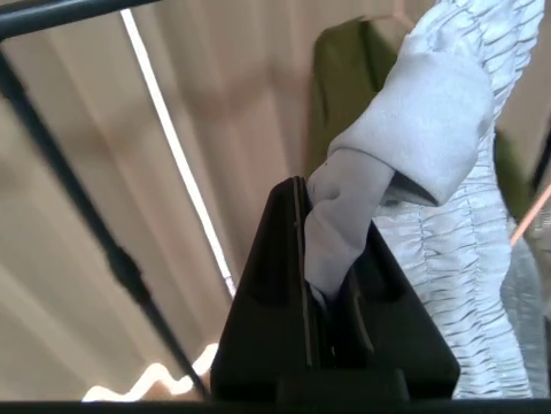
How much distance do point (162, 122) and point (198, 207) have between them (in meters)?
0.180

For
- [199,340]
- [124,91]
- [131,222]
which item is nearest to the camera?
[124,91]

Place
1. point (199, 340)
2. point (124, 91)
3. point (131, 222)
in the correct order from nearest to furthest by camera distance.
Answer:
point (124, 91) < point (131, 222) < point (199, 340)

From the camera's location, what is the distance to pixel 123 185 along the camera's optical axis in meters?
0.650

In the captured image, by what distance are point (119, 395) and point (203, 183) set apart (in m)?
0.824

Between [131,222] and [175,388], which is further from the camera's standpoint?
[175,388]

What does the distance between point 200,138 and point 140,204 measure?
0.170 metres

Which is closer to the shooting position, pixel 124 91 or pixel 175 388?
pixel 124 91

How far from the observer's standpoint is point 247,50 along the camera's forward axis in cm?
55.5

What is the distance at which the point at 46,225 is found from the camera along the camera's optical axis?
25.97 inches

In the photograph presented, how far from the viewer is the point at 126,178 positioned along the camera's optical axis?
635 millimetres

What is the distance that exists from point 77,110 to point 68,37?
0.104 m

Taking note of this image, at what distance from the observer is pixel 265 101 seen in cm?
62.1

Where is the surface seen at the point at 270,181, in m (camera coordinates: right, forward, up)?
(-0.010, 0.737, 0.052)

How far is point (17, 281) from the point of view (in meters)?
0.722

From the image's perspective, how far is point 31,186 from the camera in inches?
23.52

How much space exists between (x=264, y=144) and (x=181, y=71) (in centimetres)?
19.6

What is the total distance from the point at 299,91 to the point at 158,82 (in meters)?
0.229

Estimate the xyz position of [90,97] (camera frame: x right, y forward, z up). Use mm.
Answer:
(-263, 536, 157)

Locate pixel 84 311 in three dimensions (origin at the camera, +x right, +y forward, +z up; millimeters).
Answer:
(-425, 839, -231)

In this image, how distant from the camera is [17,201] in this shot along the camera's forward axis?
0.614 m

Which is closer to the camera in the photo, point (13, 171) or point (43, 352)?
point (13, 171)

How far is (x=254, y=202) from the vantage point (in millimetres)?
764
